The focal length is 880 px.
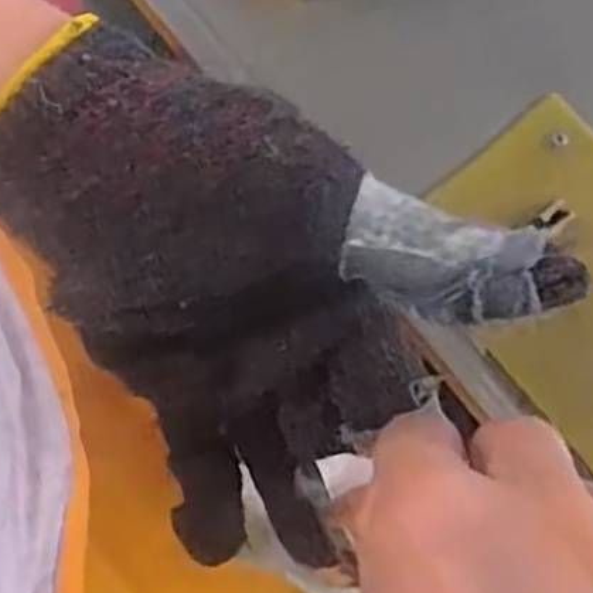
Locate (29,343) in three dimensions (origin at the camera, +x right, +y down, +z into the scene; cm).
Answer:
(-11.8, 2.1, 38.4)

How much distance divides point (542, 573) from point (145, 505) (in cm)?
31.6

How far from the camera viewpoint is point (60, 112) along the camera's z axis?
0.207 m

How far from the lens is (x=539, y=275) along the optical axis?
0.198 m

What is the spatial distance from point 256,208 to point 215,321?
40mm

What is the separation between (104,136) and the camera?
0.205 meters

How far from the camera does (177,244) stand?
0.681 feet

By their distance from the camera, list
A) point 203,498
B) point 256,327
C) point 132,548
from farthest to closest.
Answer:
point 132,548 > point 203,498 > point 256,327

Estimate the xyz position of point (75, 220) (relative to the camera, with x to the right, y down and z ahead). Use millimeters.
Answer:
(-55, -19, 214)

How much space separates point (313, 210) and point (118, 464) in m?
0.297

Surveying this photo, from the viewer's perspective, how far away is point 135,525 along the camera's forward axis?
0.451 m

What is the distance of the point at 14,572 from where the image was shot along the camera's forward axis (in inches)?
14.64

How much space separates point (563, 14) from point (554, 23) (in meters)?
0.011

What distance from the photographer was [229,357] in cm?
23.6

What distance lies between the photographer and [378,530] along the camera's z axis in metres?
0.176

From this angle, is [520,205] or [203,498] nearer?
[203,498]

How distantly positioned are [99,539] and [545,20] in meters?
0.591

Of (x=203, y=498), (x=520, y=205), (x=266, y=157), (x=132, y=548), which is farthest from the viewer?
(x=132, y=548)

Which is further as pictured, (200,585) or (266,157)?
(200,585)

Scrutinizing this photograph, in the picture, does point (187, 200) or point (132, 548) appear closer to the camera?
point (187, 200)

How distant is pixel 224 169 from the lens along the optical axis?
19.7cm

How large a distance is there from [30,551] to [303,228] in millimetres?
251

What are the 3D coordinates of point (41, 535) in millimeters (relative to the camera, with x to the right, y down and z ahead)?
(-112, 104, 395)
